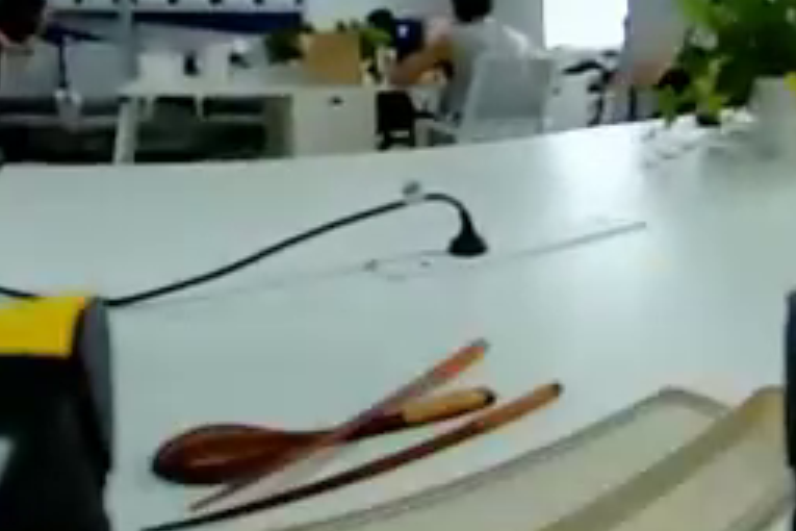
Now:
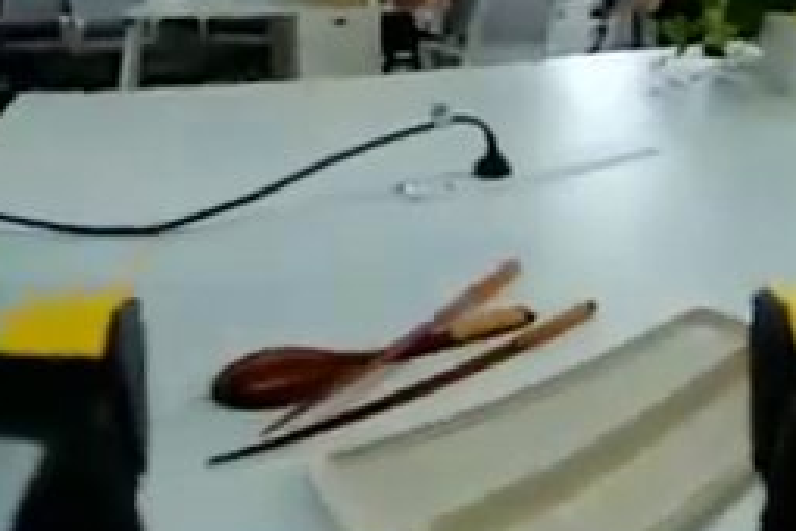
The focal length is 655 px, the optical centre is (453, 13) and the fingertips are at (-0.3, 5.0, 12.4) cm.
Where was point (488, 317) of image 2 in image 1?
[445, 399]
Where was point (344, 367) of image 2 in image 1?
[288, 445]
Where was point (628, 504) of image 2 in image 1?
out of view
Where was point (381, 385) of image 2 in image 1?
[324, 466]
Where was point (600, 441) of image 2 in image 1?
[551, 529]
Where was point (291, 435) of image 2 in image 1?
[225, 512]
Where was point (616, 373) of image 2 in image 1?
[577, 455]
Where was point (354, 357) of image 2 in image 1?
[299, 436]
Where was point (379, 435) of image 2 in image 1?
[316, 516]
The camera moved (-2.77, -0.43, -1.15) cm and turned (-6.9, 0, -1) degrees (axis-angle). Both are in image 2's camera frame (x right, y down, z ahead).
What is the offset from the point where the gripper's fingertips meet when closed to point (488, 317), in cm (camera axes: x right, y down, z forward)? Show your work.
In image 1: (445, 399)
Lens distortion: too large to triangulate
Depth ≈ 34.0 cm
Right of the camera ≈ 2.0 cm
Down from the camera ≈ 17.1 cm
From the fingertips = (right, down, depth) - fingertips = (2.0, 17.1, 34.0) - (-0.3, 5.0, 12.4) = (2.3, 12.1, 21.6) cm
Between the fingers? no
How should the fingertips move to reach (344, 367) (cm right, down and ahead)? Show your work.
In image 1: (288, 445)
Lens distortion: too large to triangulate
Depth ≈ 28.7 cm
Right of the camera ≈ -5.4 cm
Down from the camera ≈ 17.5 cm
From the fingertips = (right, down, depth) - fingertips = (-5.4, 17.5, 28.7) - (-0.3, 5.0, 12.4) = (-5.1, 12.5, 16.3) cm
Between the fingers? no
